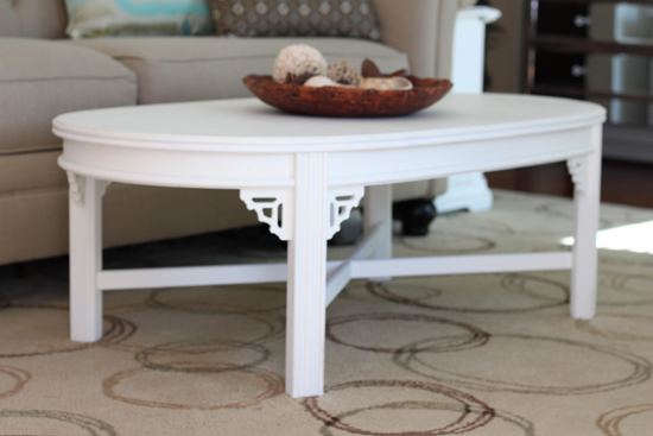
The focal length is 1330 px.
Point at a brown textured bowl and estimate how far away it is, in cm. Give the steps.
Location: (347, 99)
Edge pixels: (245, 84), (442, 96)
Apparent size = sqrt((442 - 245)^2 + (96 - 84)^2) = 197 px
Actual size ≈ 36.3 cm
Distance = focal length * actual size / apparent size = 1330 * 36.3 / 197 = 245.1 cm
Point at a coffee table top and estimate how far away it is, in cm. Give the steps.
Location: (319, 132)
Edge pixels: (58, 132), (600, 113)
Apparent size = sqrt((600 - 58)^2 + (132 - 113)^2) = 542 px
Actual size ≈ 96.9 cm
Distance = focal length * actual size / apparent size = 1330 * 96.9 / 542 = 237.8 cm
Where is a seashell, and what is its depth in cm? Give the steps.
Location: (386, 83)
Edge pixels: (361, 83), (412, 83)
Apparent size = 412 - 361 = 51 px
Actual size ≈ 9.7 cm
Distance = focal length * actual size / apparent size = 1330 * 9.7 / 51 = 253.0 cm
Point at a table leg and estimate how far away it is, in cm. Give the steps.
Location: (308, 277)
Edge pixels: (303, 396), (310, 153)
Apparent size = sqrt((310 - 303)^2 + (396 - 153)^2) = 243 px
Actual size ≈ 41.1 cm
Distance = focal length * actual size / apparent size = 1330 * 41.1 / 243 = 225.0 cm
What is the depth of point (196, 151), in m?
2.181
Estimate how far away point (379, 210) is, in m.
3.016
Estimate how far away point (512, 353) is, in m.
2.542
